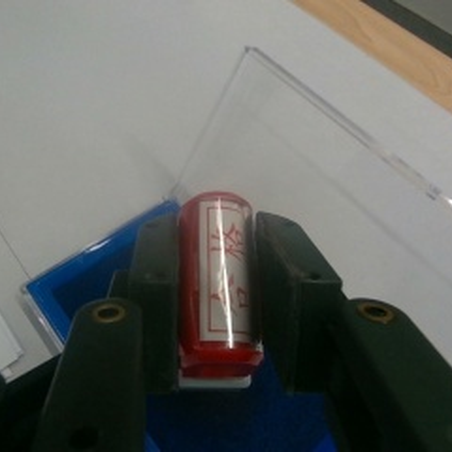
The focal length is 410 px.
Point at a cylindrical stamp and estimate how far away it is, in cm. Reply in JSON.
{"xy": [221, 349], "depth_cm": 8.4}
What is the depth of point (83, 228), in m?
0.216
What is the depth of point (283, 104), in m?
0.166
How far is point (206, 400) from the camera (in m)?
0.162
